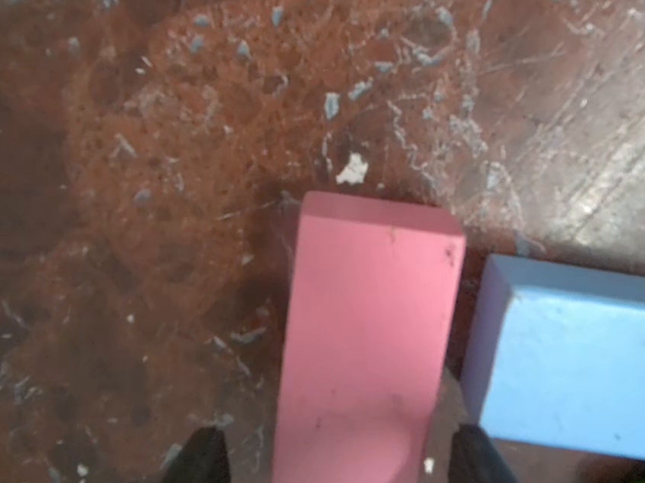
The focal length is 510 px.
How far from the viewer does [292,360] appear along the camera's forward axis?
0.316 feet

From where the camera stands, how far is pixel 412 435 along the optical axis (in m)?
0.101

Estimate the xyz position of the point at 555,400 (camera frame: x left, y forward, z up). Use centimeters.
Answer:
(-4.3, 9.7, -2.6)

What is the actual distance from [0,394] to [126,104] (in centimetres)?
6.7

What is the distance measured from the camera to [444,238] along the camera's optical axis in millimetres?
87

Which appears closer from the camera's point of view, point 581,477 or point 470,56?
point 470,56

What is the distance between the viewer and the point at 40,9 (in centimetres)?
9.1

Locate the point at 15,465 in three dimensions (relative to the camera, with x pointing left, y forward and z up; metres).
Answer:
(0.068, 0.125, -0.045)

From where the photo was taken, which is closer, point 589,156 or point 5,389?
point 589,156

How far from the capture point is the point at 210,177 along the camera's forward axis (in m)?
0.101

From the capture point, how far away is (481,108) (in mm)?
94

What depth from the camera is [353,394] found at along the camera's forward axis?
0.098m

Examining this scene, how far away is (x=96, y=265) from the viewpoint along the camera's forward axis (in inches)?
4.24

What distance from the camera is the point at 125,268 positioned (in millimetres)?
108

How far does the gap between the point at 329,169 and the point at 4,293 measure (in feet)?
0.235

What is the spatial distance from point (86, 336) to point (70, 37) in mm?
57

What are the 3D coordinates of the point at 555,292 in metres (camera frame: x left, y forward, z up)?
(-0.041, 0.091, -0.008)

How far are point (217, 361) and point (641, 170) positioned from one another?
0.305 ft

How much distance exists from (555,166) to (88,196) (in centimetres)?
9.2

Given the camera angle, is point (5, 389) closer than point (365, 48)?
No

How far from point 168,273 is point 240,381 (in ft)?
0.088
